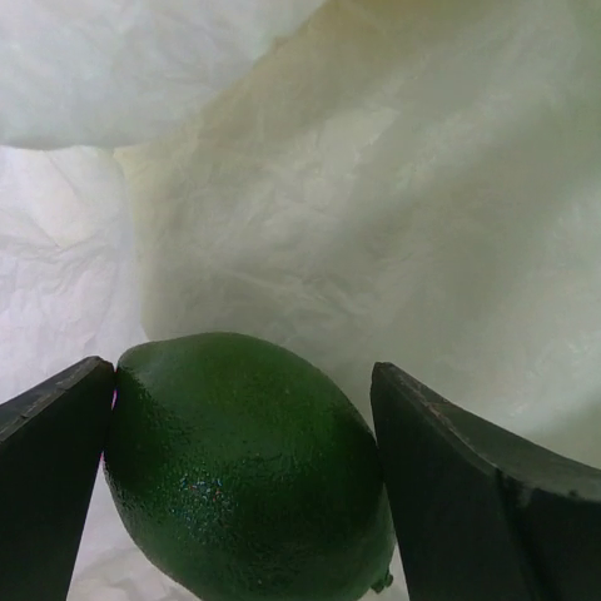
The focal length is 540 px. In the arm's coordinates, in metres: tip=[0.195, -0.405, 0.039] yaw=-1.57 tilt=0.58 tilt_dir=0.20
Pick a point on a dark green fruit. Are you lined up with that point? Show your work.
Dark green fruit: pixel (242, 463)
Going straight down, the gripper lands at: (241, 368)
Gap right in the image ~ 0.007 m
Gap up in the image ~ -0.004 m
Image right, in the arm's axes = (cos(yaw), sin(yaw)) = (cos(-1.57), sin(-1.57)) = (0.001, -1.000)
Image up, in the arm's axes = (-sin(yaw), cos(yaw)) = (1.000, 0.001)
Move = gap right * image right + gap up * image up = 0.007 * (0.001, -1.000) + (-0.004) * (1.000, 0.001) = (-0.004, -0.007) m
Goal = tip + move = (0.195, -0.405) + (-0.004, -0.007) = (0.191, -0.412) m
Distance to move = sqrt((-0.004)**2 + (-0.007)**2) = 0.008 m
Lined up (within 0.02 m)? 0.008 < 0.02, so yes
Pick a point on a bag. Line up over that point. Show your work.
Bag: pixel (367, 197)
Going straight down, the gripper lands at: (241, 368)
Gap right in the image ~ 0.032 m
Gap up in the image ~ 0.045 m
Image right, in the arm's axes = (cos(yaw), sin(yaw)) = (cos(-1.57), sin(-1.57)) = (0.001, -1.000)
Image up, in the arm's axes = (-sin(yaw), cos(yaw)) = (1.000, 0.001)
Move = gap right * image right + gap up * image up = 0.032 * (0.001, -1.000) + 0.045 * (1.000, 0.001) = (0.045, -0.032) m
Goal = tip + move = (0.195, -0.405) + (0.045, -0.032) = (0.240, -0.437) m
Distance to move = sqrt(0.045**2 + (-0.032)**2) = 0.055 m
Lined up already (within 0.02 m)? 0.055 >= 0.02, so no
